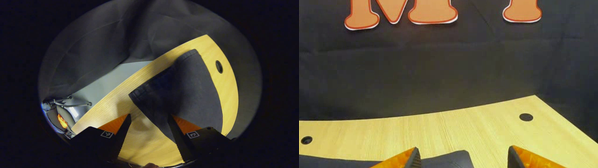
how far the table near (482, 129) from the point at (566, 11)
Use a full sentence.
Between the table near (482, 129) and the point at (566, 11), the distance is 602 mm.

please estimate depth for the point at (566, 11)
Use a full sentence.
The range from the camera to the point at (566, 11) is 578 mm.

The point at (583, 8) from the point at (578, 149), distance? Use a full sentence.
A string stretched from the point at (583, 8) to the point at (578, 149) would measure 627 mm.

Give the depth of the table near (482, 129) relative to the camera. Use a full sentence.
The depth of the table near (482, 129) is 591 mm.

